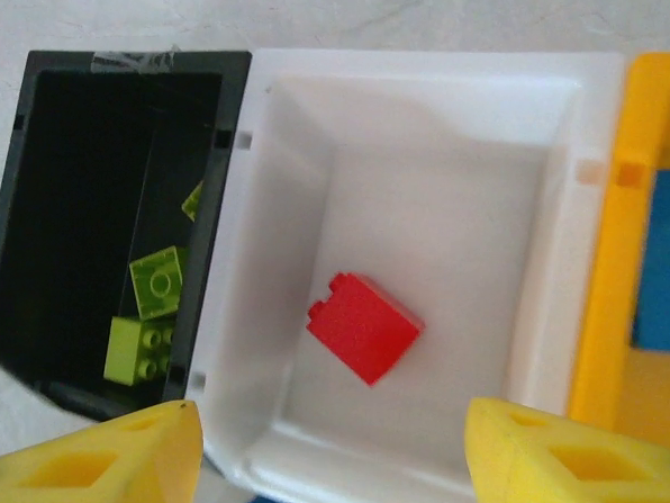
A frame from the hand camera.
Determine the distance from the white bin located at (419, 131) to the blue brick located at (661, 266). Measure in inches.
~4.0in
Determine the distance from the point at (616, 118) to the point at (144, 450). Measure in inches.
~5.5in
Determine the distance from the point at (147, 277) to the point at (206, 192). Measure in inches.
~3.8in
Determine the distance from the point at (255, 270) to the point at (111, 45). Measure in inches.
~8.8in
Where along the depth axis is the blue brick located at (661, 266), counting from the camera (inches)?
~6.1in
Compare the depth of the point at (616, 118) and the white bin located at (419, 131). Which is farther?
the white bin located at (419, 131)
